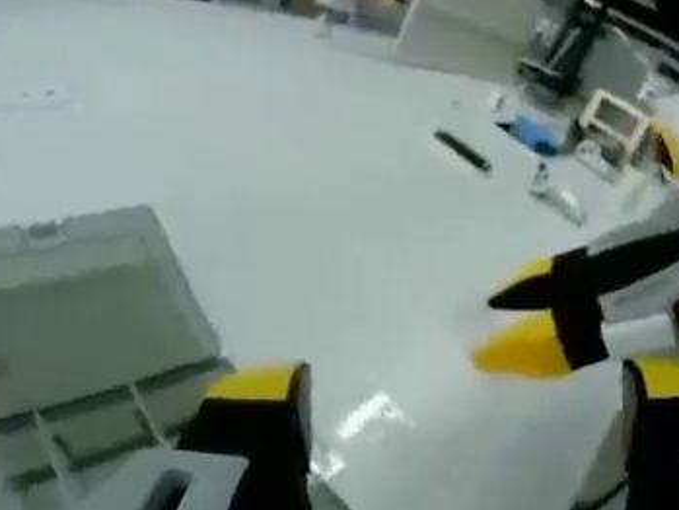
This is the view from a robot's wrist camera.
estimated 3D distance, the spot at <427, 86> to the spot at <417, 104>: 19.6cm
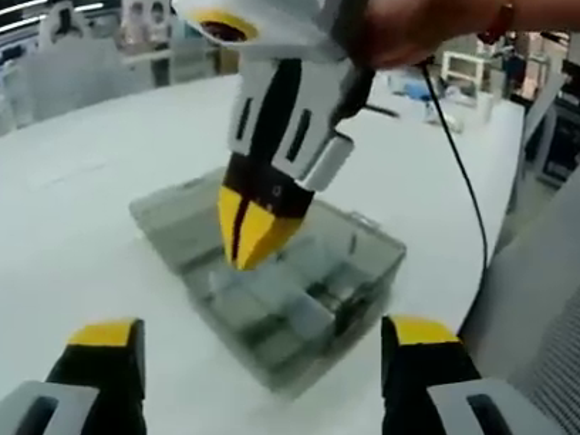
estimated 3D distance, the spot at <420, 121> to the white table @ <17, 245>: 89.9cm
